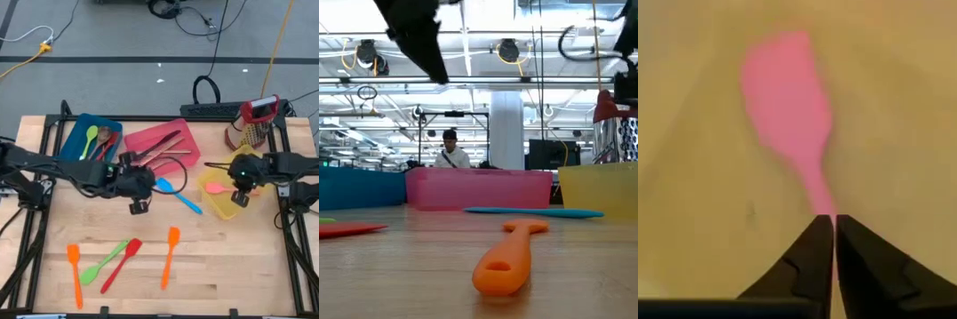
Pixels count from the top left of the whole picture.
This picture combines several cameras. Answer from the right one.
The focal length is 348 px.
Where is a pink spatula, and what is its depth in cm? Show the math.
Pixel: (788, 97)
Opposite edges: (760, 141), (831, 119)
Apparent span = √((831 - 760)² + (141 - 119)²) = 74 px
Actual span ≈ 3.9 cm
Depth = focal length × actual span / apparent span = 348 × 3.9 / 74 = 18.3 cm
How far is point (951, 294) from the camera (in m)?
0.06
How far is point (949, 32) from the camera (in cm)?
17.9
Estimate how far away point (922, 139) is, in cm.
17.8
